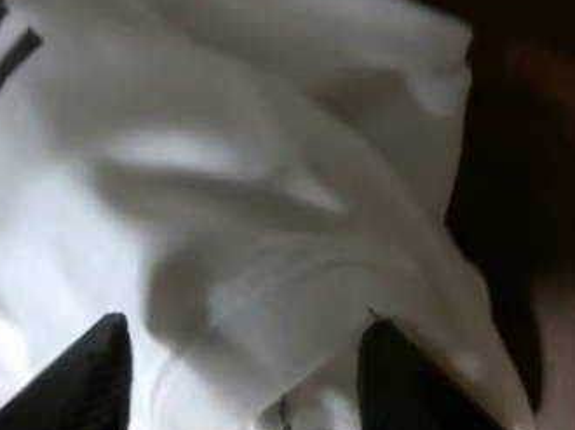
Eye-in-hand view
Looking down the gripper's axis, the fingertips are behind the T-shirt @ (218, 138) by 1.3 in.
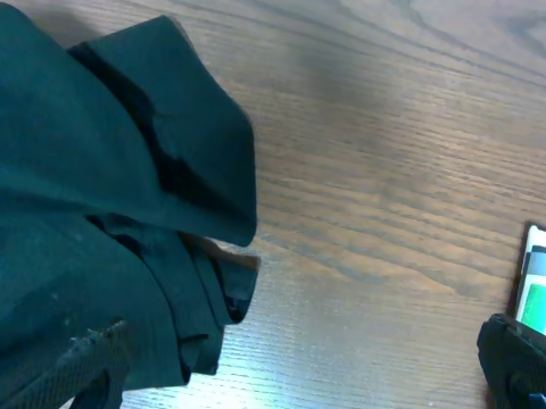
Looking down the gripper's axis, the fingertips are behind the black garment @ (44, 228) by 4.9 in.
